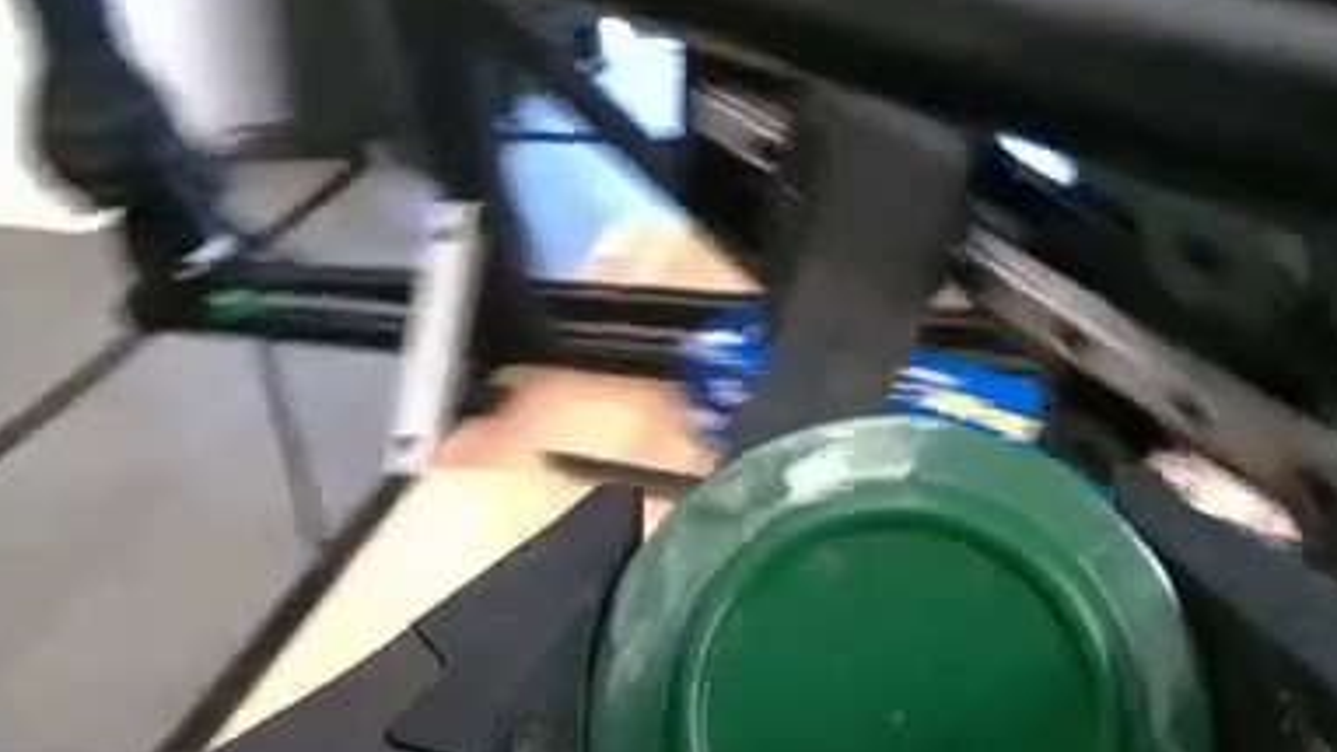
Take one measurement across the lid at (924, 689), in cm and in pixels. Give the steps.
Real size: about 4.3 cm
Endpoints: (593, 689), (1205, 689)
Size in pixels = 1205 - 593 = 612 px
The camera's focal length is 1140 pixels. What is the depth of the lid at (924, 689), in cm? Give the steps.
Depth = focal length * real size / size in pixels = 1140 * 4.3 / 612 = 8.0 cm
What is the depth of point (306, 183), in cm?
291.7
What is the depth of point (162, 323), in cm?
76.2
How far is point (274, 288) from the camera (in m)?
0.767
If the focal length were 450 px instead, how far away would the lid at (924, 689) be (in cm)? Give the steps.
Depth = focal length * real size / size in pixels = 450 * 4.3 / 612 = 3.2 cm
